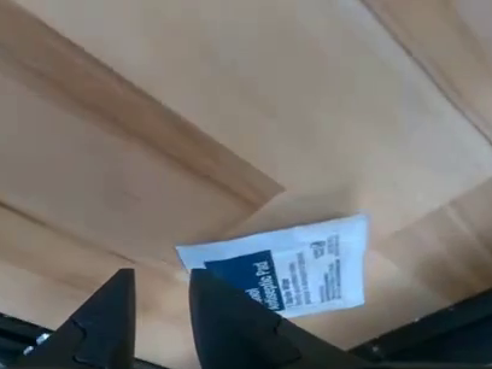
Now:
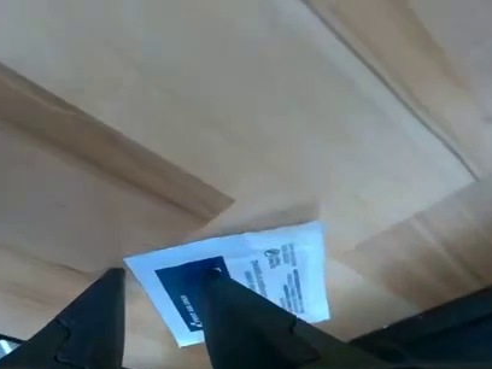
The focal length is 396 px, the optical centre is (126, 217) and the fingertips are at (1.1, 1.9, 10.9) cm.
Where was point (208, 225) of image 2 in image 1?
[257, 213]
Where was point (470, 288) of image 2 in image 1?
out of view
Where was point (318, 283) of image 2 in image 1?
[357, 273]
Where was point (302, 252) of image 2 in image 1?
[345, 244]
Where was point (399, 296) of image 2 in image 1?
[431, 287]
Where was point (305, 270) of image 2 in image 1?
[346, 260]
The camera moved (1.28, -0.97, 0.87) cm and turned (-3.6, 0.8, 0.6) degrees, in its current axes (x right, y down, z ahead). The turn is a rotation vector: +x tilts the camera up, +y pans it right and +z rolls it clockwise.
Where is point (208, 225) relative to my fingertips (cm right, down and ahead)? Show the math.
Same point in image 1: (257, 213)
Lens distortion: small
Corrected for the turn = (257, 213) rotated by (3.6, -0.8, -0.6) degrees = (251, 187)
Disparity in x = 251 - 208 = 43 px
Pixels from centre = 251 - 126 = 125 px
Depth = (focal length * move right - pixels from centre * move ahead) / disparity = (396 * 1.28 - 125 * 0.87) / 43 = (506.88 - 108.75) / 43 = 398.13 / 43 = 9.3 cm
Right of the camera = (x - centre x) * depth / focal length = (208 - 126) * 9.3 / 396 = 1.9 cm
Down from the camera = (y - centre y) * depth / focal length = (225 - 217) * 9.3 / 396 = 0.2 cm
Offset = (right, down, depth) - fingertips = (1.9, 0.2, 9.3) - (1.1, 1.9, 10.9) = (0.8, -1.7, -1.6) cm
Between the fingers? no
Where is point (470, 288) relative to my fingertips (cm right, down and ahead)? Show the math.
Same point in image 1: out of view, so can't triangulate
Depth by eye ≈ 10.9 cm
Right of the camera = (x - centre x) * depth / focal length = (470 - 126) * 10.9 / 396 = 9.5 cm
Down from the camera = (y - centre y) * depth / focal length = (288 - 217) * 10.9 / 396 = 2.0 cm
Offset = (right, down, depth) - fingertips = (9.5, 2.0, 10.9) - (1.1, 1.9, 10.9) = (8.4, 0.1, 0.0) cm
Between the fingers? no
